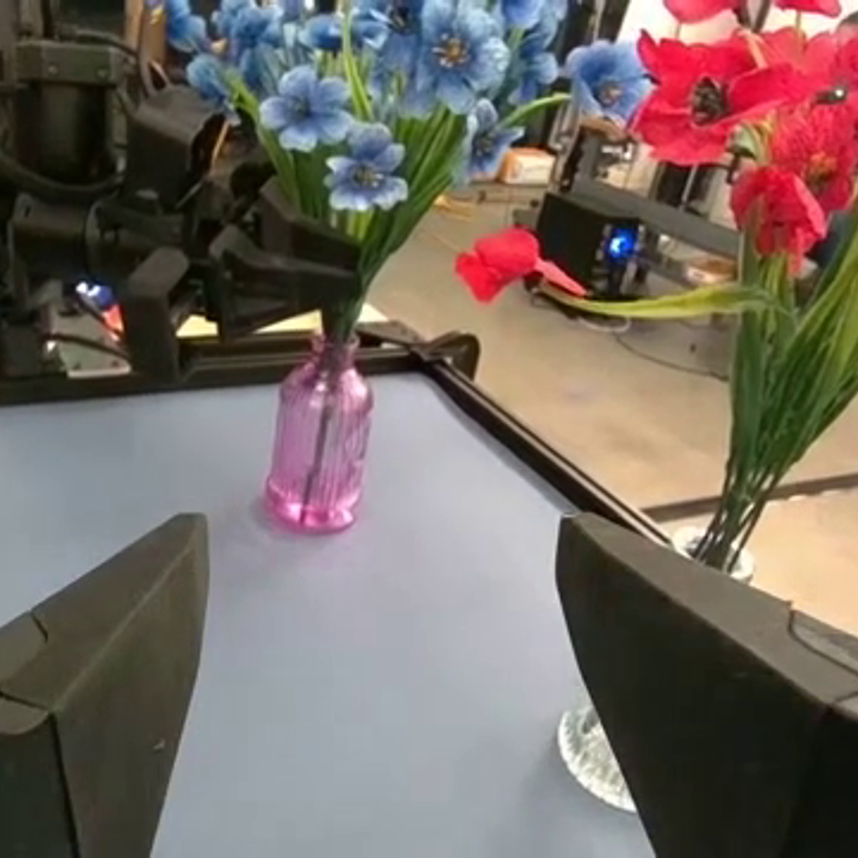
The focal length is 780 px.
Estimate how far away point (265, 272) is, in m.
0.387
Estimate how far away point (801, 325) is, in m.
0.235
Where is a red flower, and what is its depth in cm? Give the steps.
Location: (775, 206)
Edges: (749, 172), (806, 249)
Size in pixels = √((806 − 749)² + (249 − 172)²) = 96 px
Physical size ≈ 2.4 cm
Distance from the camera = focal length × physical size ÷ size in pixels = 780 × 2.4 ÷ 96 = 19.5 cm
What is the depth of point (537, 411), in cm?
286.1
